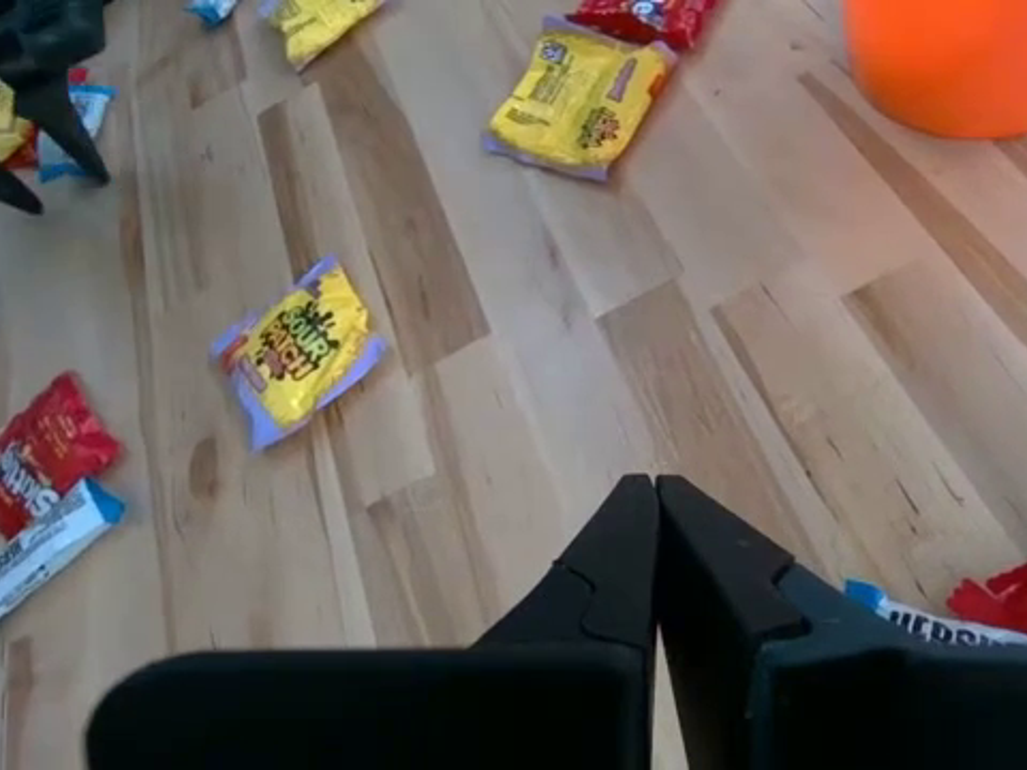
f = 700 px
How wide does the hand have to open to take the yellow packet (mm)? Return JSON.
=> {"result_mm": 74}
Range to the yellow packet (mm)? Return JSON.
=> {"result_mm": 325}
